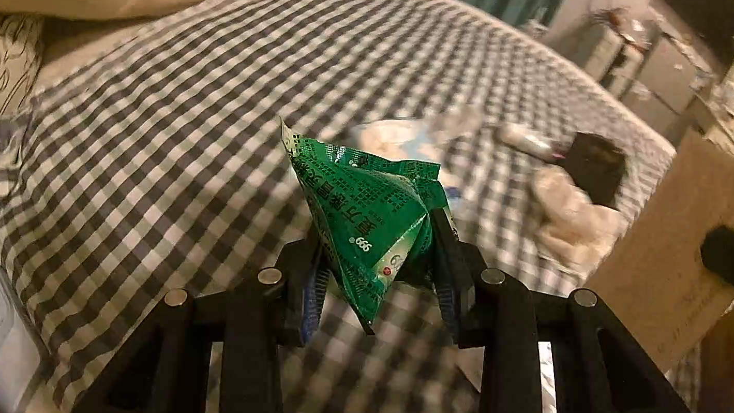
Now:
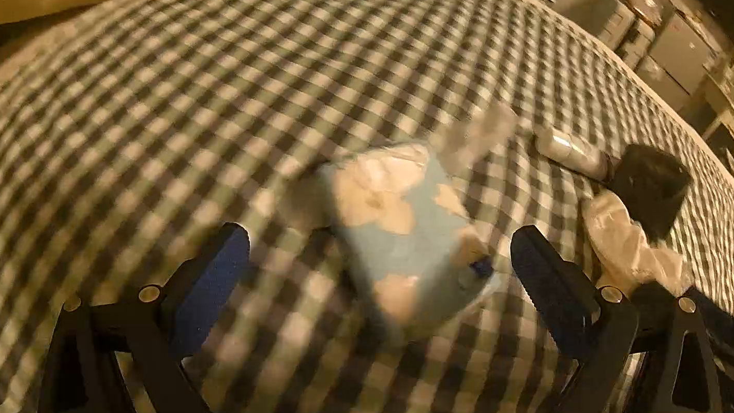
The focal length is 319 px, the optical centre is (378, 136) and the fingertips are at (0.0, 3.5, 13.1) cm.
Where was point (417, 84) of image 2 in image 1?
[411, 90]
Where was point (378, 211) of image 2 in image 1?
[385, 153]
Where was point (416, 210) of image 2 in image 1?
[408, 155]
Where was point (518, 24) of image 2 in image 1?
[494, 49]
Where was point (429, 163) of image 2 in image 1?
[419, 133]
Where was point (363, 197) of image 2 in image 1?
[376, 145]
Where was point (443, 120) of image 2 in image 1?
[429, 113]
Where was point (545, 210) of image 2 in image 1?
[502, 175]
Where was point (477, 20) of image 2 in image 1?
[460, 46]
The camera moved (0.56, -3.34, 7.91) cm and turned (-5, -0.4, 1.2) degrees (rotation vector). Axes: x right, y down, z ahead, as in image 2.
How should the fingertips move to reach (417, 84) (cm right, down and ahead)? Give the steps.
In image 1: (411, 90)
Lens distortion: small
Corrected for the turn = (411, 90) rotated by (5, 0.4, -1.2) degrees = (413, 60)
Disparity in y = 60 - 84 = -24 px
Pixels from centre = 60 - 136 = -76 px
Depth = (focal length * move down - pixels from centre * move ahead) / disparity = (319 * (-3.34) - (-76) * 7.91) / (-24) = (-1065.46 - (-601.16)) / (-24) = -464.3 / (-24) = 19.3 cm
Right of the camera = (x - centre x) * depth / focal length = (417 - 378) * 19.3 / 319 = 2.4 cm
Down from the camera = (y - centre y) * depth / focal length = (84 - 136) * 19.3 / 319 = -3.1 cm
From the fingertips = (right, down, depth) - fingertips = (2.4, -3.1, 19.3) - (0.0, 3.5, 13.1) = (2.4, -6.6, 6.2) cm
Would closing now pinch that exact spot? no
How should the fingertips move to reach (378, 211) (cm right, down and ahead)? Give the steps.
In image 1: (385, 153)
Lens distortion: small
Corrected for the turn = (385, 153) rotated by (5, 0.4, -1.2) degrees = (387, 125)
Disparity in y = 125 - 211 = -86 px
Pixels from centre = 125 - 136 = -11 px
Depth = (focal length * move down - pixels from centre * move ahead) / disparity = (319 * (-3.34) - (-11) * 7.91) / (-86) = (-1065.46 - (-87.01)) / (-86) = -978.45 / (-86) = 11.4 cm
Right of the camera = (x - centre x) * depth / focal length = (378 - 378) * 11.4 / 319 = 0.0 cm
Down from the camera = (y - centre y) * depth / focal length = (211 - 136) * 11.4 / 319 = 2.7 cm
From the fingertips = (right, down, depth) - fingertips = (0.0, 2.7, 11.4) - (0.0, 3.5, 13.1) = (0.0, -0.8, -1.7) cm
Would closing now pinch that exact spot? maybe
